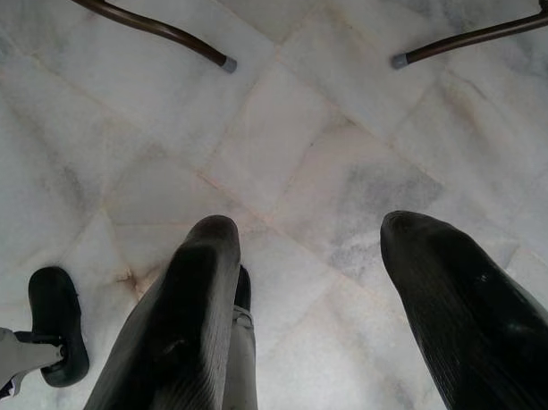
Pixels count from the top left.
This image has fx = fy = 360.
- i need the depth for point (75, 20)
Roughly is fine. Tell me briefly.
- Approximately 0.67 m.
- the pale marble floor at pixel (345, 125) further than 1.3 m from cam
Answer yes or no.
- No.
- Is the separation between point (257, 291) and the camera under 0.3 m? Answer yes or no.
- No.
